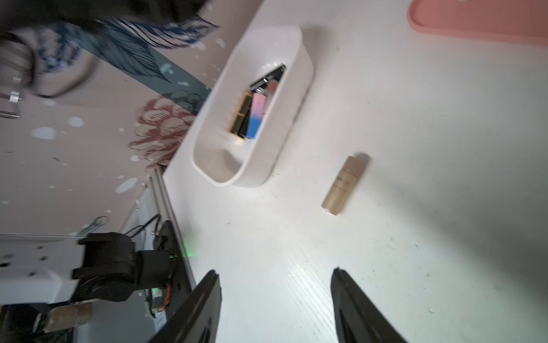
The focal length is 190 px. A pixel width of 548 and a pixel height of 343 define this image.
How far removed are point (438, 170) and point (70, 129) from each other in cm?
69.3

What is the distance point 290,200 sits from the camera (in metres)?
0.271

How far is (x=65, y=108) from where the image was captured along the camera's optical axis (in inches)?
16.82

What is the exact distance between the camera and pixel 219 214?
1.166ft

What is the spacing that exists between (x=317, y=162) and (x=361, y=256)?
0.116 meters

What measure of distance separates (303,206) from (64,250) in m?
0.345

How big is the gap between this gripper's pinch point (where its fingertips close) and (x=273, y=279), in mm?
182

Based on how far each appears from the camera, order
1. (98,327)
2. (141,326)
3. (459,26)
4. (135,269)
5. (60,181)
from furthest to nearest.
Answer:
(98,327) → (60,181) → (141,326) → (135,269) → (459,26)

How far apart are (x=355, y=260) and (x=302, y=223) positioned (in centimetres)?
7.2

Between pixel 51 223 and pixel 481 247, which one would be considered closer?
pixel 481 247

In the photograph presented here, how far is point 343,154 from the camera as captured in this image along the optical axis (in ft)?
0.796

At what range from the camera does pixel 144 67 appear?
1.532 ft

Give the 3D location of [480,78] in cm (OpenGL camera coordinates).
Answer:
(19.5, 8.0, -18.1)

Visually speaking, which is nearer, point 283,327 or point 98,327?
point 283,327

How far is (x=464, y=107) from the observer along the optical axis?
18.3 cm

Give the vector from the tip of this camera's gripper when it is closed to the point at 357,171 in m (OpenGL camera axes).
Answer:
(0.090, 0.049, -0.116)

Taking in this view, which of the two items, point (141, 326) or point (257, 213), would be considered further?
point (141, 326)

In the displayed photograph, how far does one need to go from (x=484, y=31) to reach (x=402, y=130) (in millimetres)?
111

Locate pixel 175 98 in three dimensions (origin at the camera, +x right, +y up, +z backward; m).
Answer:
(-0.278, 0.184, -0.537)

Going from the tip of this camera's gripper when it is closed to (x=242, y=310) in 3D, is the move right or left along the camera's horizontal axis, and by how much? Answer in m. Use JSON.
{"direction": "left", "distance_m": 0.047}

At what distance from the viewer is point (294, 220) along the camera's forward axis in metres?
0.260

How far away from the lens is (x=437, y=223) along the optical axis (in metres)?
0.172

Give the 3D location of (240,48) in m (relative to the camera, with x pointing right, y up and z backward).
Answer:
(-0.063, 0.206, -0.351)

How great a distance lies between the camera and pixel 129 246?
1.082 ft

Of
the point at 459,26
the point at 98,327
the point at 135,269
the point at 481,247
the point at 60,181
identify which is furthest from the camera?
the point at 98,327

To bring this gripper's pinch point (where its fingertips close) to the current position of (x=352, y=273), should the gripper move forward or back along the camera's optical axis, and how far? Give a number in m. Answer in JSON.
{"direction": "forward", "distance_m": 0.106}

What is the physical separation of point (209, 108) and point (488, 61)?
14.45 inches
